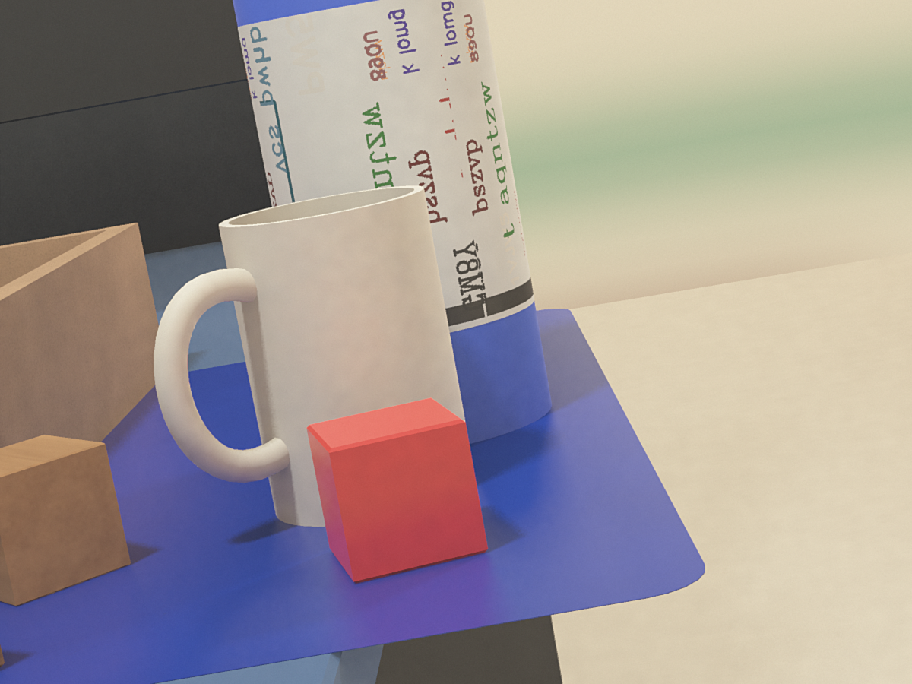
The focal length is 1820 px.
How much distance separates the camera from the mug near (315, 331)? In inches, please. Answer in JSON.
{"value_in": 21.5}
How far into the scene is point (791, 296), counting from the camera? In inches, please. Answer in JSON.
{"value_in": 184.9}
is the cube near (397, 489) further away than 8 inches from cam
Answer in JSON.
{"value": true}
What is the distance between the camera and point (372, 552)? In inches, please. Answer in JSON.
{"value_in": 19.5}
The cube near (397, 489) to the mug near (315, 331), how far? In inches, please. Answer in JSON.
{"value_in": 2.9}
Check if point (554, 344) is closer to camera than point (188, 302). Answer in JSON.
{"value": false}
